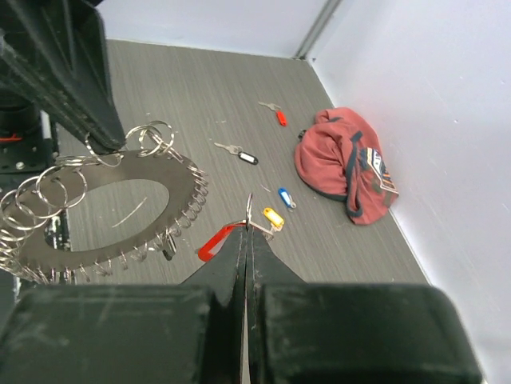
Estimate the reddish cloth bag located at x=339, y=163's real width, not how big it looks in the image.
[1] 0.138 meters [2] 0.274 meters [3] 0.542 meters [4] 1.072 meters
[2] 0.274 meters

